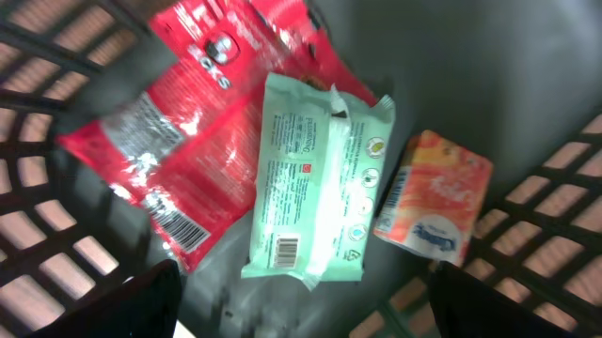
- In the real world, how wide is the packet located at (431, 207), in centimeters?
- 5.5 cm
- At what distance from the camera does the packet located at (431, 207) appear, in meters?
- 0.189 m
